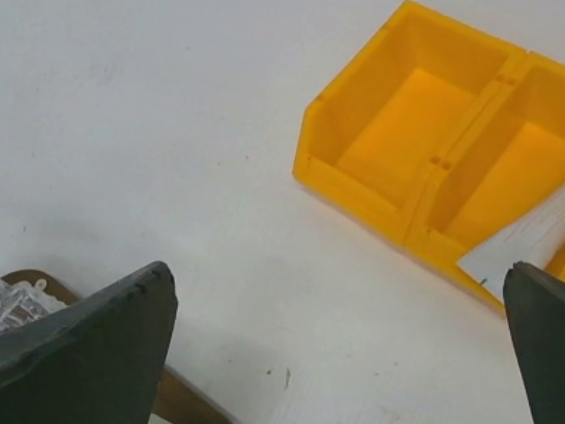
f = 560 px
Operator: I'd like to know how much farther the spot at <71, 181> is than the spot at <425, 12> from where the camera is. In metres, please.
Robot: 0.135 metres
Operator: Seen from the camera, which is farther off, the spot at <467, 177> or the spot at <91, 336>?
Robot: the spot at <467, 177>
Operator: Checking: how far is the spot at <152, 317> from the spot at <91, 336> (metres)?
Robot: 0.031 metres
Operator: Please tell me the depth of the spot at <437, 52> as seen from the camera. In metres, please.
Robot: 0.494 metres
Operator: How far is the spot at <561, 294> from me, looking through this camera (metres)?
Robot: 0.111 metres
